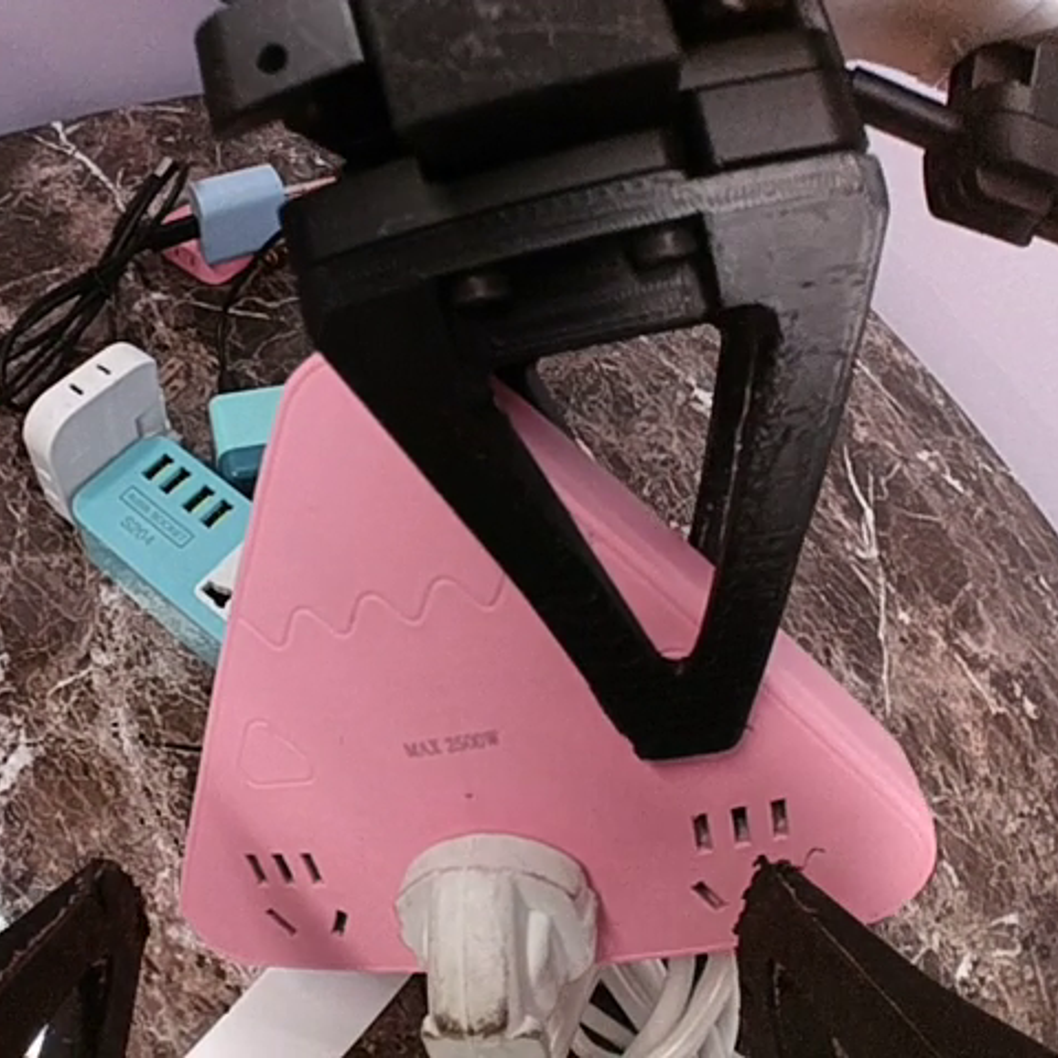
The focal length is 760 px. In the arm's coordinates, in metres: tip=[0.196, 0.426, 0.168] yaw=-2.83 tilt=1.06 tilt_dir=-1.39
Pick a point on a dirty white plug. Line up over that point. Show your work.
Dirty white plug: at (497, 913)
Where the gripper would land: (424, 921)
Error right in the picture ~ 0.010 m
Error up in the picture ~ 0.001 m
Picture right, in the arm's axes = (cos(yaw), sin(yaw)) = (cos(-2.83), sin(-2.83)) = (-0.952, -0.307)
Picture up, in the arm's axes = (-sin(yaw), cos(yaw)) = (0.307, -0.952)
Move = error right * picture right + error up * picture up = 0.010 * (-0.952, -0.307) + 0.001 * (0.307, -0.952) = (-0.009, -0.004) m
Target = tip + move = (0.196, 0.426) + (-0.009, -0.004) = (0.187, 0.422) m
Distance to move = sqrt((-0.009)**2 + (-0.004)**2) = 0.010 m
Lined up before moving (within 0.02 m)? 0.010 < 0.02, so yes
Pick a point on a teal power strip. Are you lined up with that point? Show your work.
Teal power strip: at (159, 519)
Where the gripper would land: (424, 921)
Error right in the picture ~ -0.075 m
Error up in the picture ~ 0.138 m
Picture right, in the arm's axes = (cos(yaw), sin(yaw)) = (cos(-2.83), sin(-2.83)) = (-0.952, -0.307)
Picture up, in the arm's axes = (-sin(yaw), cos(yaw)) = (0.307, -0.952)
Move = error right * picture right + error up * picture up = -0.075 * (-0.952, -0.307) + 0.138 * (0.307, -0.952) = (0.114, -0.108) m
Target = tip + move = (0.196, 0.426) + (0.114, -0.108) = (0.310, 0.318) m
Distance to move = sqrt(0.114**2 + (-0.108)**2) = 0.157 m
Lined up (within 0.02 m)? 0.157 >= 0.02, so no
